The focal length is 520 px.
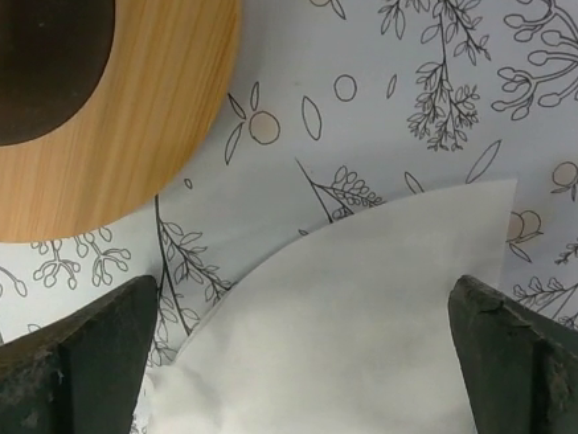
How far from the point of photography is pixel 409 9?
0.12 m

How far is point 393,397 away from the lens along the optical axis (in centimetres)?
17.0

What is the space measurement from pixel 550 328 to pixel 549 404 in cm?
1.7

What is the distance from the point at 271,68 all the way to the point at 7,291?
0.10 m

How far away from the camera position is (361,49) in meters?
0.12

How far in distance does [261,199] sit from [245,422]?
84mm

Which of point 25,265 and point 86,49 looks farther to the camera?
point 25,265

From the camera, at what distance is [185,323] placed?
159 mm

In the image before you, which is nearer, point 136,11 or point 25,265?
point 136,11

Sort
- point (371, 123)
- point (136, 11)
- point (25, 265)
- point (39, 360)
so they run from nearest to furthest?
point (39, 360) → point (136, 11) → point (371, 123) → point (25, 265)

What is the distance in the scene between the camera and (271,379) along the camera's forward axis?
16.8 cm

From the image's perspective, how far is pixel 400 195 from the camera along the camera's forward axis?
140 mm

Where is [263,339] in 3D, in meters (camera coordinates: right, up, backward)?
(-0.008, -0.038, -0.161)

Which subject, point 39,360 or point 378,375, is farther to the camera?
point 378,375

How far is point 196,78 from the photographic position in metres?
0.12

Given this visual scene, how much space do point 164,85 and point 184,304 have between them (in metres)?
0.07

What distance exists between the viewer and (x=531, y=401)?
0.10 meters

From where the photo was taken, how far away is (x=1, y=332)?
16.3cm

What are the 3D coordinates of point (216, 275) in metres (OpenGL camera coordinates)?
(-0.021, -0.017, -0.152)

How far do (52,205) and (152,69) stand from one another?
0.04 m

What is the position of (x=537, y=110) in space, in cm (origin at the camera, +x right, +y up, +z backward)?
(6.3, 2.7, -12.9)

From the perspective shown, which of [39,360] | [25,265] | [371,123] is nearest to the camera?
[39,360]

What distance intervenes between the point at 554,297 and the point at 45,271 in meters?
0.15
